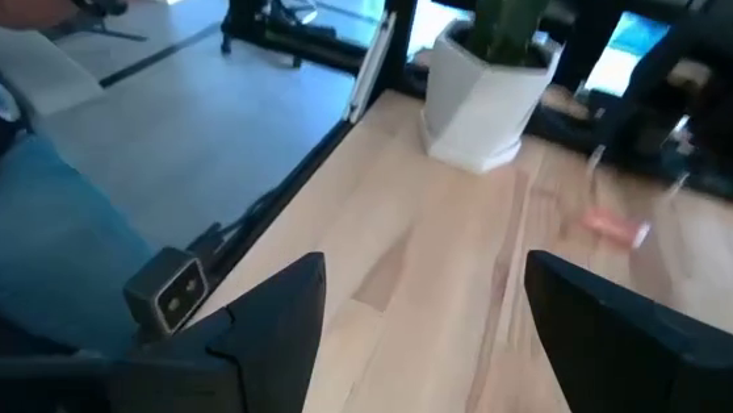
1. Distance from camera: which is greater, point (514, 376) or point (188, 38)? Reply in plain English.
Between point (188, 38) and point (514, 376), the one that lies farther from the camera is point (188, 38).
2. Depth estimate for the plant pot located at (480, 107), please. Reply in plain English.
Looking through the camera, the plant pot located at (480, 107) is about 17.5 inches away.
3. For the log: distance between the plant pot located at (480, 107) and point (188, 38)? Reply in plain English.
Measured point to point, the plant pot located at (480, 107) and point (188, 38) are 93.8 inches apart.
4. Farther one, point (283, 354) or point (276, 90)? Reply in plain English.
In terms of distance to the camera, between point (283, 354) and point (276, 90) the larger belongs to point (276, 90).
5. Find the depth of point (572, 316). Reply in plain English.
In this image, the depth of point (572, 316) is roughly 3.2 inches.
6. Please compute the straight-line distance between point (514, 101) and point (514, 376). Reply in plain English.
The distance separating point (514, 101) and point (514, 376) is roughly 10.5 inches.
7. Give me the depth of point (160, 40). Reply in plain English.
The distance between the camera and point (160, 40) comes out to 91.8 inches.
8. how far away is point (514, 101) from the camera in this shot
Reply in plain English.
From the viewpoint of this photo, point (514, 101) is 17.1 inches away.
